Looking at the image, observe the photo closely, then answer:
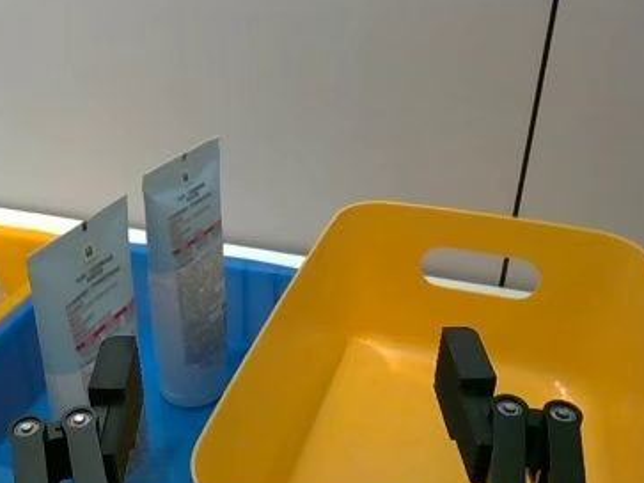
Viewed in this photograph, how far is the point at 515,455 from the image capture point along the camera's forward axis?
0.147m

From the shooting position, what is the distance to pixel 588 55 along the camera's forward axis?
526 mm

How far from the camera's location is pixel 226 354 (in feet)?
1.488

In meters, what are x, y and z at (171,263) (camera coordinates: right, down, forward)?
(-0.083, 0.012, 0.379)

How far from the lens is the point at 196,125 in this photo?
0.625 m

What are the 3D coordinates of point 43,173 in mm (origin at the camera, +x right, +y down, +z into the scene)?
(-283, -69, 688)

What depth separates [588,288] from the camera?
42.1 cm

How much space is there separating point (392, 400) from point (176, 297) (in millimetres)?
158

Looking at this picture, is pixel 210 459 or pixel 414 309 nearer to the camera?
pixel 210 459

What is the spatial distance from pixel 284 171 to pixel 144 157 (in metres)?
0.137

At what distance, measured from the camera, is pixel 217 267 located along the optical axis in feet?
1.364

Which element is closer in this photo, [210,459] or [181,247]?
[210,459]

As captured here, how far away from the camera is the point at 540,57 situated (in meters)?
0.535

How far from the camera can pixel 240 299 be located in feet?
1.564

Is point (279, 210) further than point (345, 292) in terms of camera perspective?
Yes

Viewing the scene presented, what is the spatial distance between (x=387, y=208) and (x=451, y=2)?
0.613 ft

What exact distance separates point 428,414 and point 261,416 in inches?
5.67

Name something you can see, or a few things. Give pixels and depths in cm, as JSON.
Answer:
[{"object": "large yellow bin", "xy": [579, 386], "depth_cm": 44.6}]
